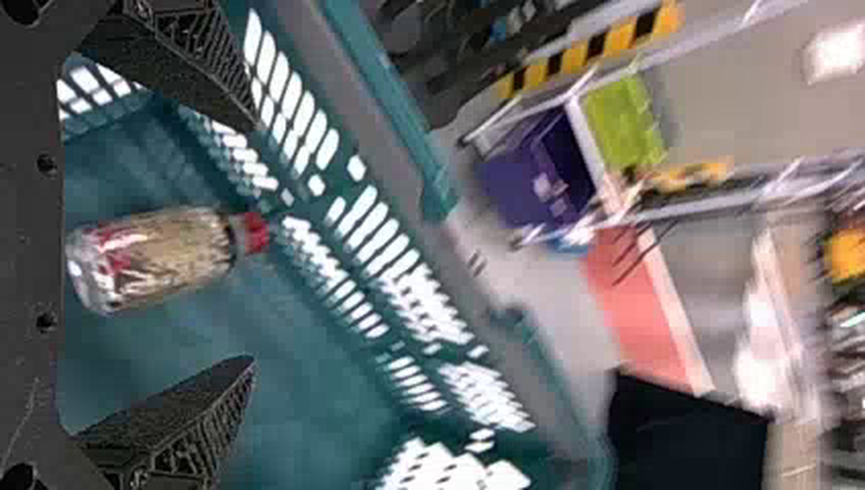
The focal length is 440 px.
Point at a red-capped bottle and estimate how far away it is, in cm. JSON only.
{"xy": [164, 256], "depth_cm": 31.5}
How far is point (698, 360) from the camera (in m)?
3.195
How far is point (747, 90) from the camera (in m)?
1.598
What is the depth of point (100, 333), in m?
0.340
